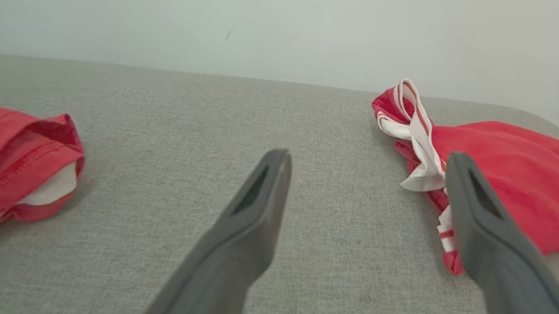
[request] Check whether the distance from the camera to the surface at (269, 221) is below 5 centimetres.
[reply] No.
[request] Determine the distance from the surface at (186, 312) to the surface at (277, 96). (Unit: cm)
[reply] 38.6
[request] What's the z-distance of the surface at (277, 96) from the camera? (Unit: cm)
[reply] 44.8
